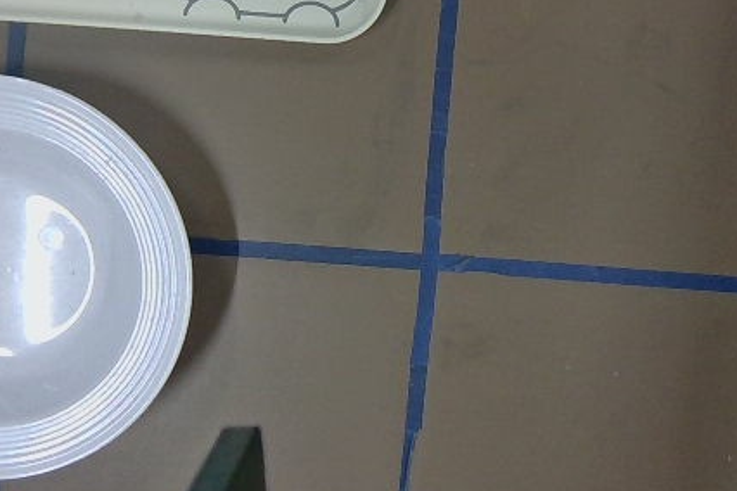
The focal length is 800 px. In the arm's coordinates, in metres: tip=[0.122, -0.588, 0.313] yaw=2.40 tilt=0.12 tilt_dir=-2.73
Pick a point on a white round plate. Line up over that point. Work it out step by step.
White round plate: at (38, 258)
Spot straight below the gripper: (441, 247)
Error right in the image ≈ -0.231 m
Error up in the image ≈ 0.000 m
Image right, in the arm's axes = (cos(yaw), sin(yaw)) = (cos(2.40), sin(2.40)) = (-0.737, 0.675)
Image up, in the arm's axes = (-sin(yaw), cos(yaw)) = (-0.675, -0.737)
Move = error right × image right + error up × image up = -0.231 × (-0.737, 0.675) + 0.000 × (-0.675, -0.737) = (0.170, -0.156) m
Goal = tip + move = (0.122, -0.588) + (0.170, -0.156) = (0.292, -0.744) m
Length of the move = √(0.170² + (-0.156)²) = 0.231 m
Lined up before the move (within 0.02 m)? 0.231 ≥ 0.02, so no
